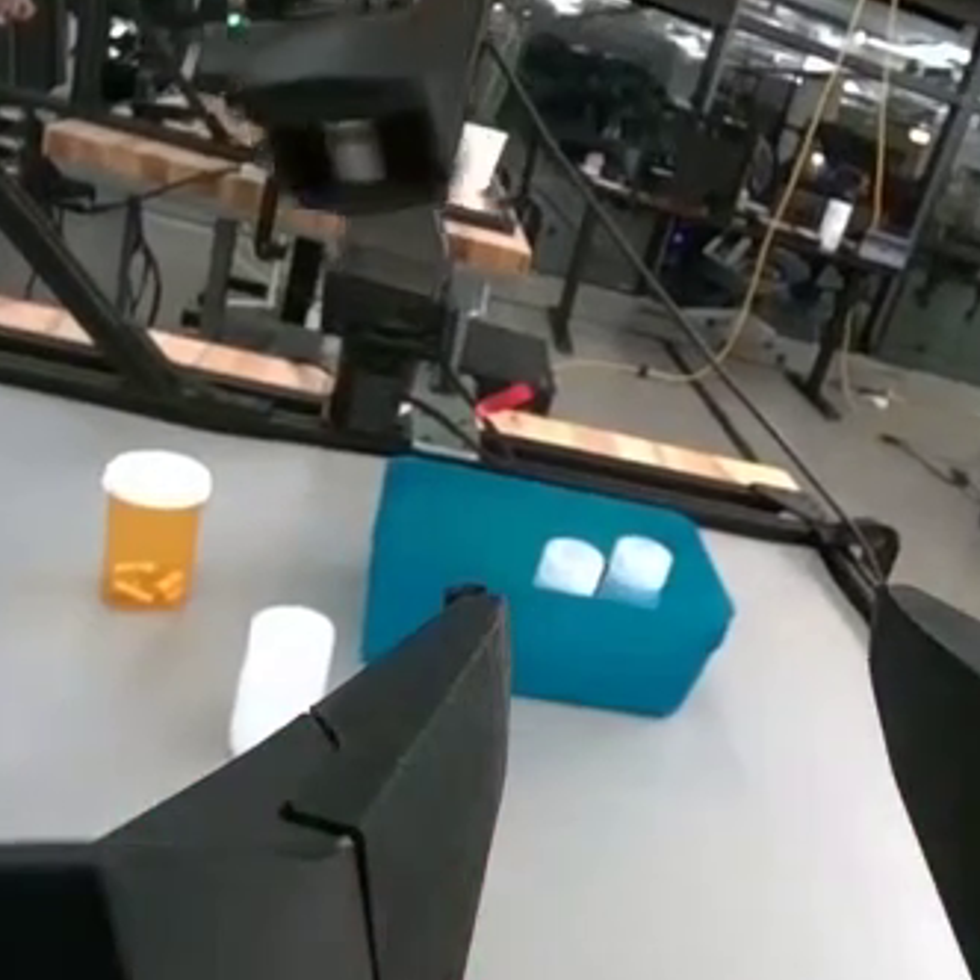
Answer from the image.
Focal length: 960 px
(1) How far must the jaws travel forward to reach the level of the blue bin @ (606, 653)? No need to be exact.
Solution: 341 mm
(2) For a straight-on approach to the blue bin @ (606, 653), what lateral and vertical repositioning does the gripper need first? No need to be exact.
Solution: 22 mm to the left, then 202 mm down
